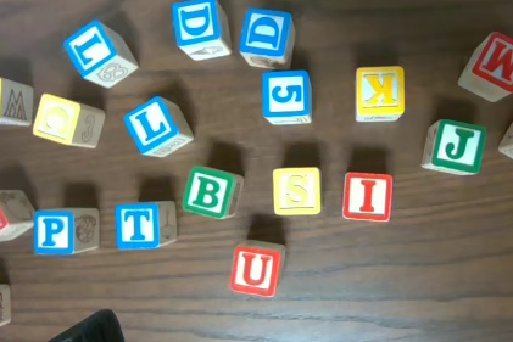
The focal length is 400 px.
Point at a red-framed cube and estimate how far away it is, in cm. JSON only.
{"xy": [368, 186], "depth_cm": 25.2}
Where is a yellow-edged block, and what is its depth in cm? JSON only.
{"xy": [379, 79], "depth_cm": 25.1}
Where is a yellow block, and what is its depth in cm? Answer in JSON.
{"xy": [295, 180], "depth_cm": 25.6}
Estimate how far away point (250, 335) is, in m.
0.290
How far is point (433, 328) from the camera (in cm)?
27.8
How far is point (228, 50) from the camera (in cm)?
28.2
